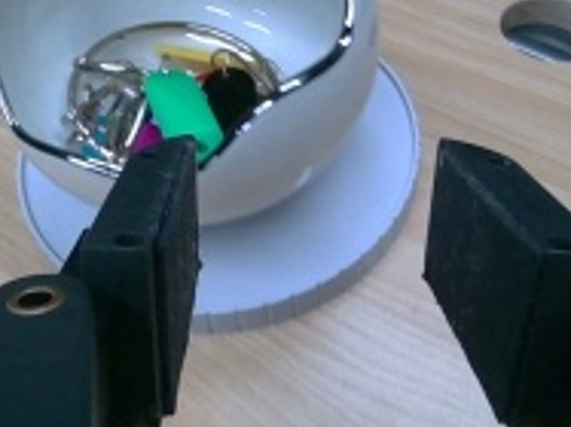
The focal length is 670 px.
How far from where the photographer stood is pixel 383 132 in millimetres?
275

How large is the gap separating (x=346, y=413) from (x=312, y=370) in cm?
1.8

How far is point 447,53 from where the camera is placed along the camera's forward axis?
32.1 cm

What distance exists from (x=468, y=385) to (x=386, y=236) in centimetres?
5.9

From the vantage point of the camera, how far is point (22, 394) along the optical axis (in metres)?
0.06

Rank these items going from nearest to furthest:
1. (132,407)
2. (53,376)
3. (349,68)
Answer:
(53,376) < (132,407) < (349,68)

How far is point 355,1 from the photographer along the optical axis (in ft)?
0.64

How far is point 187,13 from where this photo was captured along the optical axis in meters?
0.28

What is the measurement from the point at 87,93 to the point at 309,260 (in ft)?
0.36

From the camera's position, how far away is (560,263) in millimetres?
74

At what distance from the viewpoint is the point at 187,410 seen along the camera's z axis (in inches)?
8.92

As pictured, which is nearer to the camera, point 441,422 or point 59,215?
point 441,422

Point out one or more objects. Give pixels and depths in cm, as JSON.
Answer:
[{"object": "bowl", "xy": [181, 35], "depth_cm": 27.8}]

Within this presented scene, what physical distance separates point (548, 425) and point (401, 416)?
0.476 feet

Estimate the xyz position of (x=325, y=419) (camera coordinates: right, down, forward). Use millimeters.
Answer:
(13, 67, 223)

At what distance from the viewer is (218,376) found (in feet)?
0.76

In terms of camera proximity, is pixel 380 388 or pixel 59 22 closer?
pixel 380 388

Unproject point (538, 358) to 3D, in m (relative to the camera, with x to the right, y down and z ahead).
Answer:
(0.029, 0.017, 0.079)
